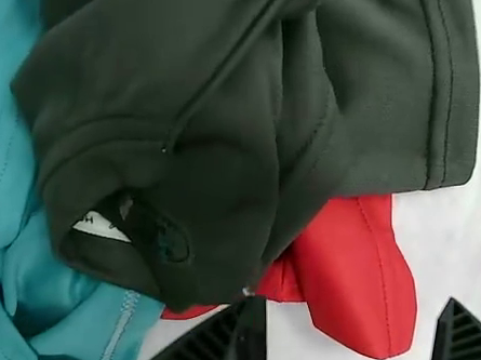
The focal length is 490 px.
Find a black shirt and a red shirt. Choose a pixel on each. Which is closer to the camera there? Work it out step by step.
Black shirt: pixel (269, 123), depth ≈ 14.9 cm
Red shirt: pixel (355, 276), depth ≈ 18.9 cm
Compare the depths: 14.9 < 18.9
Closer: black shirt
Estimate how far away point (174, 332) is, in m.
0.23
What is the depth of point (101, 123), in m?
0.15
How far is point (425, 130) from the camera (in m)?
0.18
